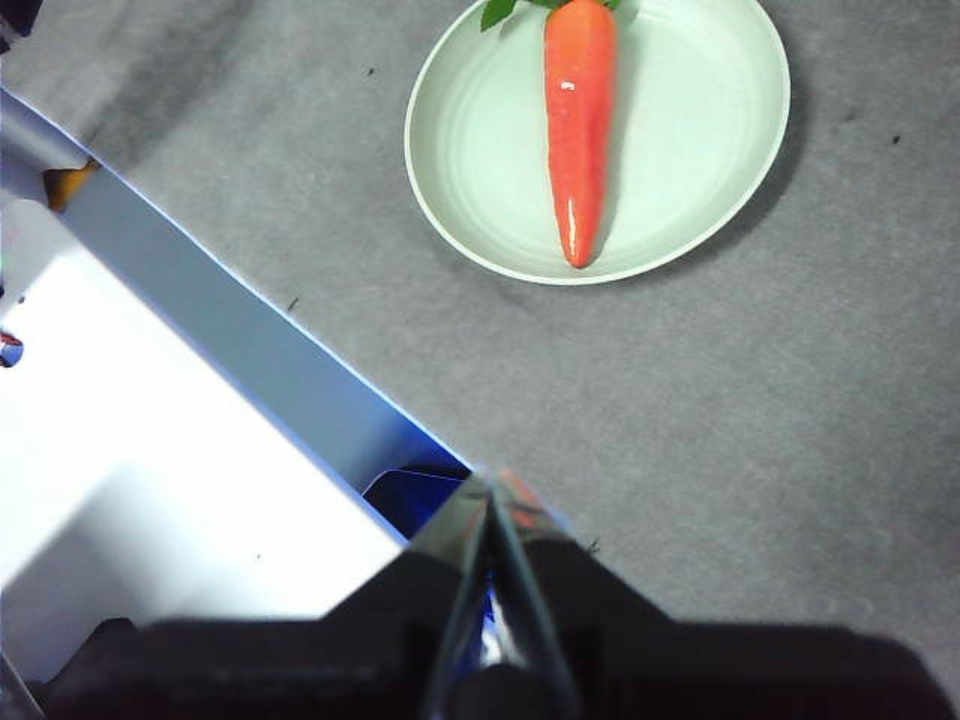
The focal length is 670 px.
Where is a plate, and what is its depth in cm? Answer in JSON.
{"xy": [690, 135], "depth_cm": 35.5}
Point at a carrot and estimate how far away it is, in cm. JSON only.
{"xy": [581, 120], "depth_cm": 34.1}
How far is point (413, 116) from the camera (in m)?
0.378
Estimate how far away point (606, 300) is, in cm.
34.7
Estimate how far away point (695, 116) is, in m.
0.357
